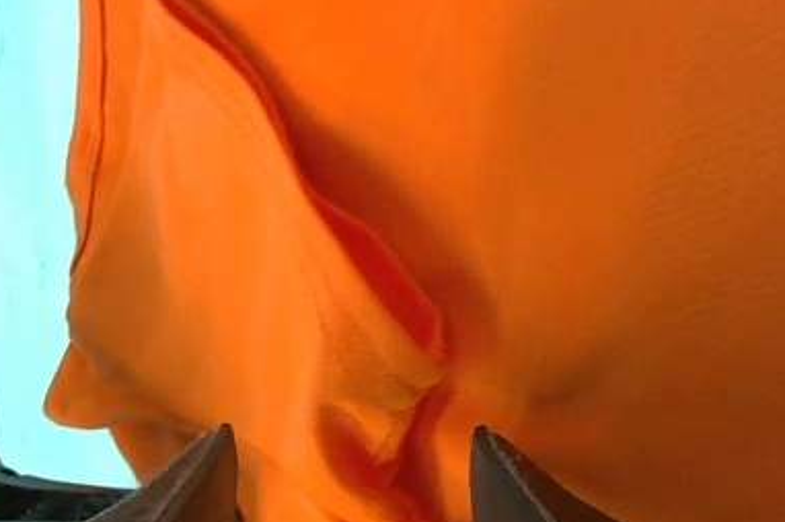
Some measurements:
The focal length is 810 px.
The lateral correction needed for the orange cloth at (609,155) is to the right.
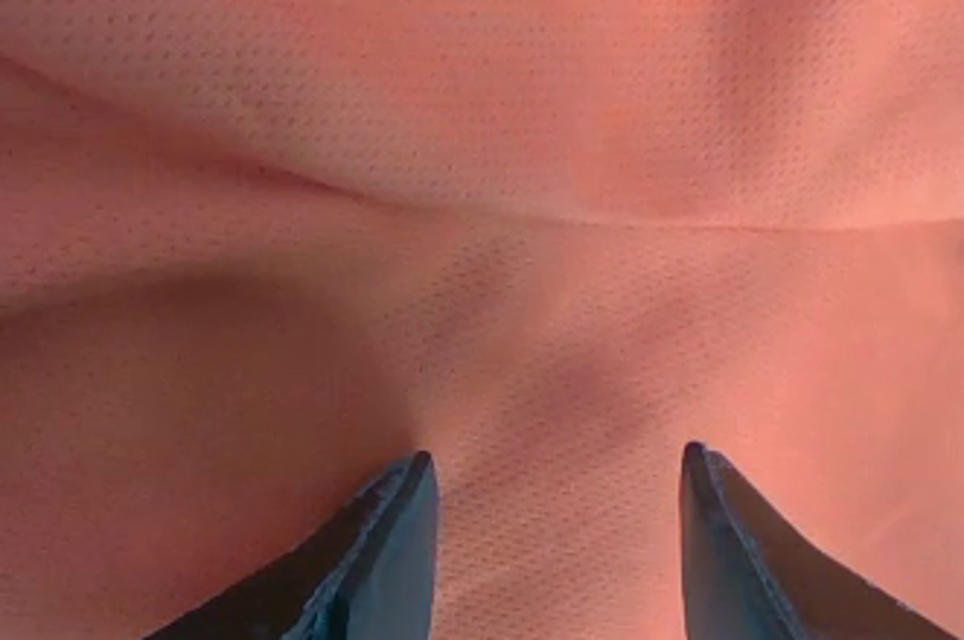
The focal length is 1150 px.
The lateral correction needed for the orange cloth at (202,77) is to the left.
